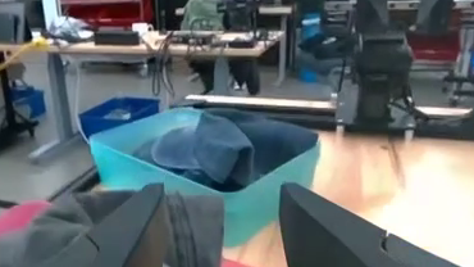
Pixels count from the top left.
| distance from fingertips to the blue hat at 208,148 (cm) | 34.2 |
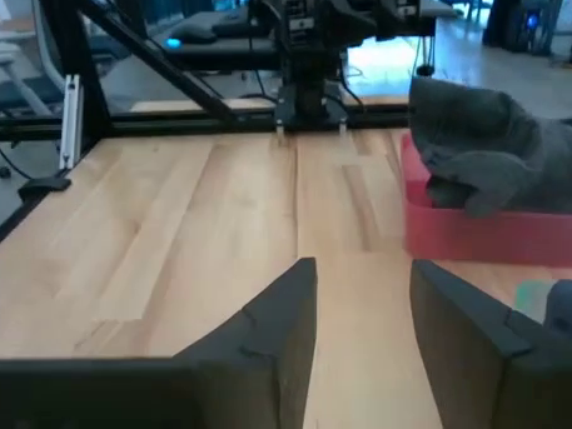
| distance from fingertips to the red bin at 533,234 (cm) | 33.1 |
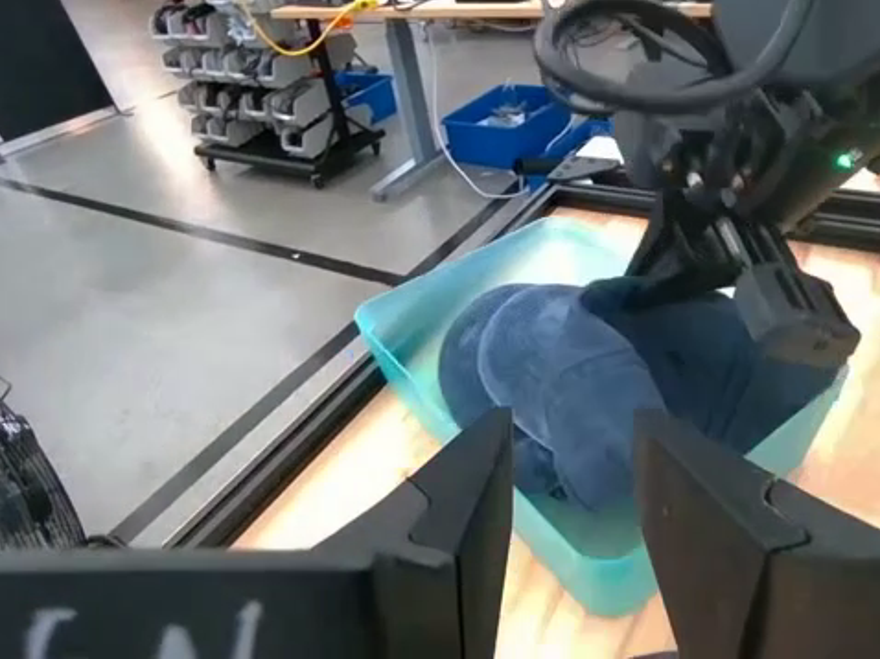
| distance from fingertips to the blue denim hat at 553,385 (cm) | 18.6 |
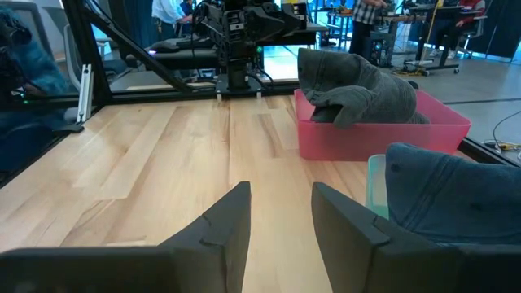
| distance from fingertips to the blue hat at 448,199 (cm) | 19.1 |
